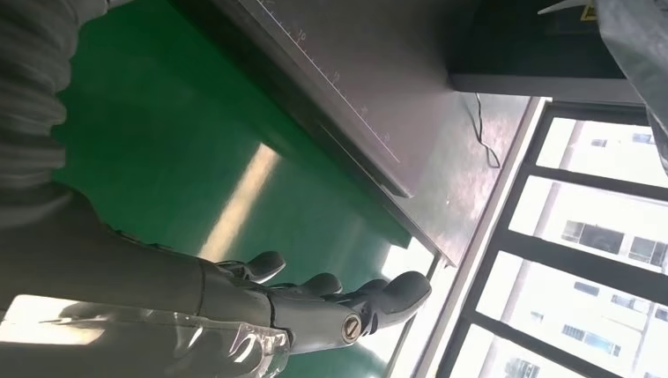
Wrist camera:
Could you estimate how far the surface at (337,16) is from the camera?
About 297 mm from the camera.
Between the surface at (582,31) and the surface at (337,16), how far is it?
It's about 269 mm.
Who's farther from the camera here, the surface at (83,52) or the surface at (516,247)?
My answer is the surface at (516,247).
Depth to the surface at (474,10), please.
Around 462 mm.
What is the distance between the camera and the surface at (582,31)?
389 mm, roughly.
